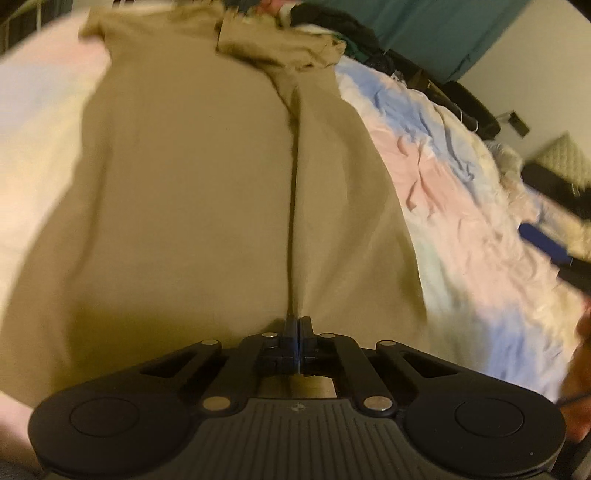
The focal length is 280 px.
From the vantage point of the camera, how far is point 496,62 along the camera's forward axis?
3.960ft

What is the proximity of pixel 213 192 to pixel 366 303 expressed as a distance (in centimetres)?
14.6

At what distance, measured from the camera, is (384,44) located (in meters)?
1.312

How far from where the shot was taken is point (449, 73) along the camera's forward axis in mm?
1538

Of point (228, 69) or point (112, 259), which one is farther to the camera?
point (228, 69)

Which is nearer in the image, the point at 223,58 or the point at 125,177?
the point at 125,177

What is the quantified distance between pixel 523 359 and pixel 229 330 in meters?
0.444

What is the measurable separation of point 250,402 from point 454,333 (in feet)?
0.910

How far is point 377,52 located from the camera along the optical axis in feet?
3.455

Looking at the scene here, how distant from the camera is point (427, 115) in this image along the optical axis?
1.922 ft

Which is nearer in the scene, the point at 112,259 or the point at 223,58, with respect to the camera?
the point at 112,259

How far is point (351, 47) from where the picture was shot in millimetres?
1006

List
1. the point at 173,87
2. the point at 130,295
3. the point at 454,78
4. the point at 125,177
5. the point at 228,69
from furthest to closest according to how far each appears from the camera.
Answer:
1. the point at 454,78
2. the point at 228,69
3. the point at 173,87
4. the point at 125,177
5. the point at 130,295

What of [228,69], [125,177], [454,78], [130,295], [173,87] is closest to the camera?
[130,295]

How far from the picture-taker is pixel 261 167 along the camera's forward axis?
241mm

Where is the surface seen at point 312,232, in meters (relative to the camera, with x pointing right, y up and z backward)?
(0.012, 0.019, -0.223)

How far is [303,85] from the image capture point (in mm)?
340

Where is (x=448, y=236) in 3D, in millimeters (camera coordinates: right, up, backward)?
(213, 28, -350)

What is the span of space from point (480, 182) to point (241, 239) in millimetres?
569

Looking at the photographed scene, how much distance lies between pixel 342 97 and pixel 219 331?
447 mm

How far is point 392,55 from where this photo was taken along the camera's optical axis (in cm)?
137.6

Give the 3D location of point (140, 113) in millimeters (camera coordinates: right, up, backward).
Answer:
(-152, 138, -210)

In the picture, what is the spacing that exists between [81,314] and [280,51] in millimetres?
463
